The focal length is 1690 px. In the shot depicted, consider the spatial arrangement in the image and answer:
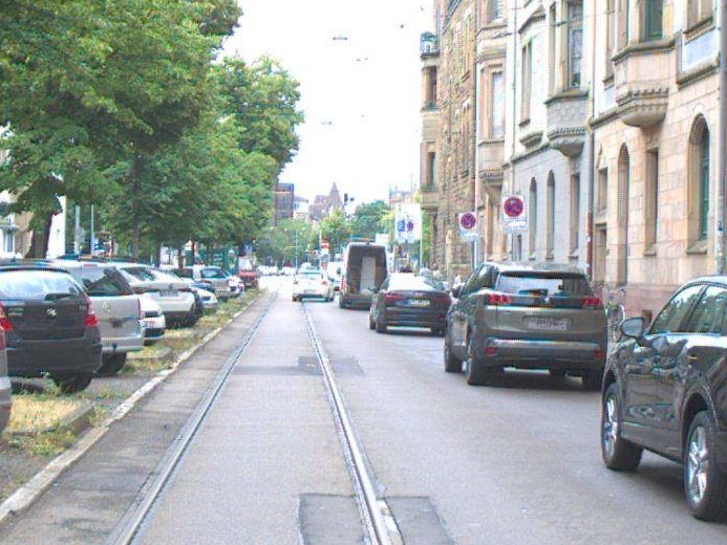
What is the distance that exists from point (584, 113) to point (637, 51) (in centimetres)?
830

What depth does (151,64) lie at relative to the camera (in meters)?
26.7

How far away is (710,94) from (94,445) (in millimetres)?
17050

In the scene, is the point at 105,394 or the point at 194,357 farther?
the point at 194,357

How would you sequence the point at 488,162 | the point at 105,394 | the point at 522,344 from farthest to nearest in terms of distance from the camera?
the point at 488,162 → the point at 522,344 → the point at 105,394

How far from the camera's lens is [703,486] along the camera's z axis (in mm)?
10779

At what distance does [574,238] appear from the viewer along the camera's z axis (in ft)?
139

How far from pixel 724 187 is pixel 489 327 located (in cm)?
674

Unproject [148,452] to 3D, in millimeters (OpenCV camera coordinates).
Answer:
(-1738, 1382, 13666)

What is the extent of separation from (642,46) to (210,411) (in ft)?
54.8

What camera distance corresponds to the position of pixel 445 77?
77927 mm

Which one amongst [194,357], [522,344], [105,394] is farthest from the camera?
[194,357]

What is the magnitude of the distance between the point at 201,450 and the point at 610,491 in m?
3.63

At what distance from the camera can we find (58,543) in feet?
29.9

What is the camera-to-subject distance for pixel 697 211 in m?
29.9

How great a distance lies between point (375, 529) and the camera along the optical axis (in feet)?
32.4

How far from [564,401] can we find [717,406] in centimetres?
899

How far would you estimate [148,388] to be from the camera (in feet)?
64.5

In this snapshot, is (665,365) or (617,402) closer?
(665,365)

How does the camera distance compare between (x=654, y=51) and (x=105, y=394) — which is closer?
(x=105, y=394)

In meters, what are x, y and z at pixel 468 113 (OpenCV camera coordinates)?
(4.05, -5.88, 65.85)

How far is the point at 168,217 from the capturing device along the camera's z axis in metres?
51.2

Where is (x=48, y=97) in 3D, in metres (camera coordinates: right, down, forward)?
(-5.08, -2.69, 27.25)
